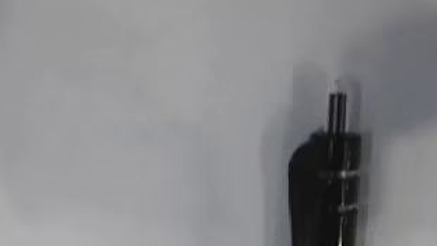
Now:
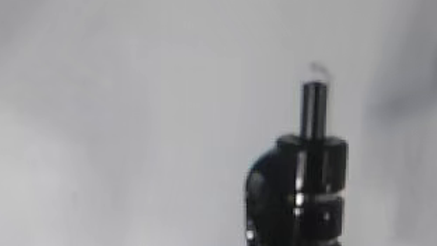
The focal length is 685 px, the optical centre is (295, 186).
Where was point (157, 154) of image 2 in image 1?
[132, 167]
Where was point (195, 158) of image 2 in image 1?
[172, 165]
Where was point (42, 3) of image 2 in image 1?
out of view
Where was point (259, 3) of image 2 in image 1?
out of view
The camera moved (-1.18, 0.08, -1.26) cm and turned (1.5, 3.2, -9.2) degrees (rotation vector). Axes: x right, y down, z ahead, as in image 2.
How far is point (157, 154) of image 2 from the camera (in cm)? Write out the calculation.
Same point in image 1: (132, 167)
Lens distortion: small
Without the rotation = (132, 167) rotated by (-1.5, -3.2, 9.2) degrees = (95, 155)
Shift in x = 95 - 157 = -62 px
Pixels from centre = 95 - 295 = -200 px
Depth = (focal length * move right - pixels from centre * move ahead) / shift = (685 * (-1.18) - (-200) * (-1.26)) / (-62) = (-808.3 - 252) / (-62) = -1060.3 / (-62) = 17.1 cm
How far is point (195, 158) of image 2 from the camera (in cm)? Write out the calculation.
Same point in image 1: (172, 165)
Lens distortion: small
Without the rotation = (172, 165) rotated by (-1.5, -3.2, 9.2) degrees = (136, 160)
Shift in x = 136 - 195 = -59 px
Pixels from centre = 136 - 295 = -159 px
Depth = (focal length * move right - pixels from centre * move ahead) / shift = (685 * (-1.18) - (-159) * (-1.26)) / (-59) = (-808.3 - 200.34) / (-59) = -1008.64 / (-59) = 17.1 cm
